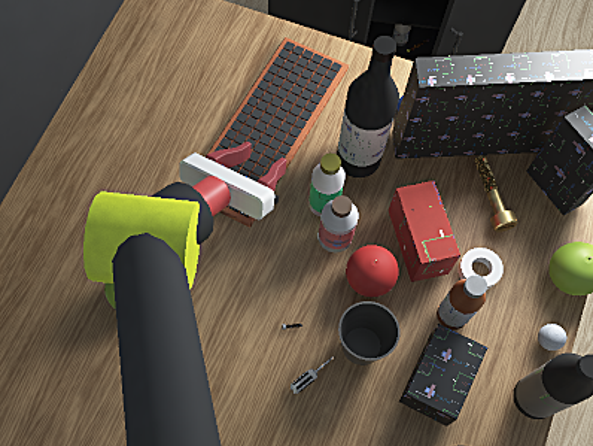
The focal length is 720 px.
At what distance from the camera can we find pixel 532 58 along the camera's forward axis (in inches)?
43.08

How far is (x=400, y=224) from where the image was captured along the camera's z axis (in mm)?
1162

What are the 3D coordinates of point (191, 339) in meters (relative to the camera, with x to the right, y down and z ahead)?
(-0.090, 0.100, 0.610)

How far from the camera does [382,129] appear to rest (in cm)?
110.7

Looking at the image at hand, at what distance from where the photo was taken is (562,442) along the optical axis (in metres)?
1.927

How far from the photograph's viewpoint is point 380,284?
1.096 m

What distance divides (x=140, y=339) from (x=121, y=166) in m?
0.689

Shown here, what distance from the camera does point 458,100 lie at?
1107 millimetres

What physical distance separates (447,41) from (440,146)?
0.798 meters

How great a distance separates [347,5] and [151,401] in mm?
1641

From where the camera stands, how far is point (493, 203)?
120.0 centimetres

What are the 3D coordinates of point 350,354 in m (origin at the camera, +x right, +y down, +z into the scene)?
(0.077, 0.188, 1.033)

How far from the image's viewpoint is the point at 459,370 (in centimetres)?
104.6
